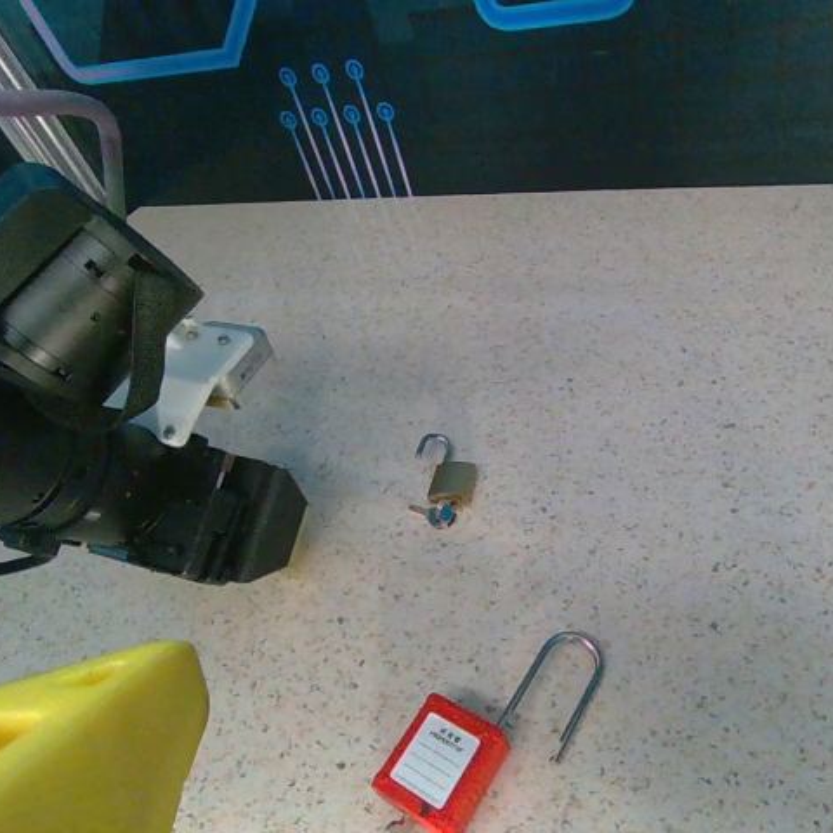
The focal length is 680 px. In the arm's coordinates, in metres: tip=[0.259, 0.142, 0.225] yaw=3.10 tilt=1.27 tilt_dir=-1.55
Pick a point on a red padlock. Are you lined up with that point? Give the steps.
Red padlock: at (448, 767)
Where the gripper would land if it went straight down: below the image
Offset right in the image: about -0.070 m
Offset up in the image: about 0.059 m
Image right, in the arm's axes = (cos(yaw), sin(yaw)) = (cos(3.10), sin(3.10)) = (-0.999, 0.042)
Image up, in the arm's axes = (-sin(yaw), cos(yaw)) = (-0.042, -0.999)
Move = offset right * image right + offset up * image up = -0.070 * (-0.999, 0.042) + 0.059 * (-0.042, -0.999) = (0.067, -0.062) m
Target = tip + move = (0.259, 0.142) + (0.067, -0.062) = (0.326, 0.080) m
Length of the move = sqrt(0.067^2 + (-0.062)^2) = 0.091 m
Lined up (within 0.02 m)? 0.091 >= 0.02, so no
